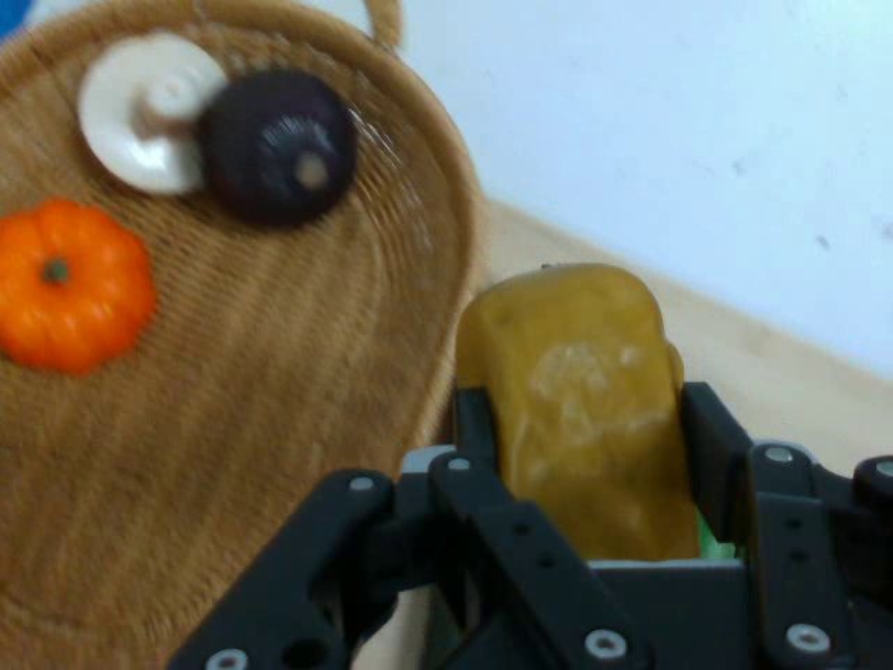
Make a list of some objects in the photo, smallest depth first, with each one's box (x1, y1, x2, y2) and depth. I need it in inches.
- orange pumpkin: [0, 200, 156, 374]; 15.0 in
- dark purple eggplant: [198, 70, 357, 225]; 15.5 in
- white mushroom: [80, 34, 227, 195]; 16.0 in
- brown wicker basket: [0, 0, 484, 670]; 16.0 in

